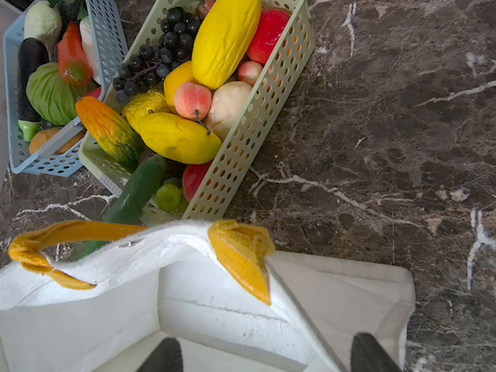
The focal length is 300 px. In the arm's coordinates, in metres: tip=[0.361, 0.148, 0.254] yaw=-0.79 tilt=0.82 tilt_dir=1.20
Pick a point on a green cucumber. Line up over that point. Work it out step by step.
Green cucumber: pixel (138, 194)
Where the gripper would land: (358, 292)
Gap right in the picture ≈ -0.216 m
Gap up in the picture ≈ 0.099 m
Picture right, in the arm's axes = (cos(yaw), sin(yaw)) = (cos(-0.79), sin(-0.79)) = (0.704, -0.710)
Picture up, in the arm's axes = (-sin(yaw), cos(yaw)) = (0.710, 0.704)
Move = gap right · picture right + gap up · picture up = -0.216 · (0.704, -0.710) + 0.099 · (0.710, 0.704) = (-0.082, 0.223) m
New position = tip + move = (0.361, 0.148) + (-0.082, 0.223) = (0.279, 0.371) m
Length of the move = √((-0.082)² + 0.223²) = 0.238 m
Lined up before moving (within 0.02 m)? 0.238 ≥ 0.02, so no
